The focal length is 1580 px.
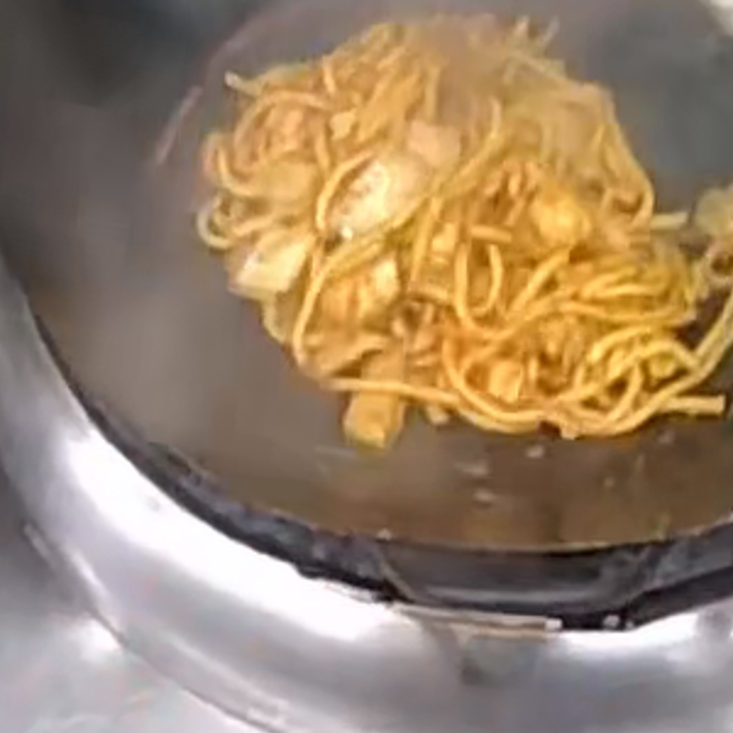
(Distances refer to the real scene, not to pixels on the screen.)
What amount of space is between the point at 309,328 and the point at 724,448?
19.0 centimetres

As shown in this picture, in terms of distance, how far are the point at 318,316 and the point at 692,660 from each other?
25.2 cm

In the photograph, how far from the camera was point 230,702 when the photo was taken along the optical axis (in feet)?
2.469

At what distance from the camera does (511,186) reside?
728mm

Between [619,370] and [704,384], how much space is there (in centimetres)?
4.0

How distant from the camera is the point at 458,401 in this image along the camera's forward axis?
687 millimetres

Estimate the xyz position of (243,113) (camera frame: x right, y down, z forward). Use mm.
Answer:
(-57, -119, 761)

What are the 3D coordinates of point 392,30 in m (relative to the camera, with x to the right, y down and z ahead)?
(0.014, -0.166, 0.791)

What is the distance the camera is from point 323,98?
76.1cm

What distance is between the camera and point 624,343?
2.257 ft

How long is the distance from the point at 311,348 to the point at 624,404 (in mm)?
141

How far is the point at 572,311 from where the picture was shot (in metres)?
0.691

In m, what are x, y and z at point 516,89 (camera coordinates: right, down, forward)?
(0.075, -0.137, 0.784)

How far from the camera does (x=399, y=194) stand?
28.25 inches

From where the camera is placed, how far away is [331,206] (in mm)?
712

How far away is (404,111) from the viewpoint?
748 mm

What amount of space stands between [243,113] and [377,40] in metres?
0.079

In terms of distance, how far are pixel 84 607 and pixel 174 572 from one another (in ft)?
0.142
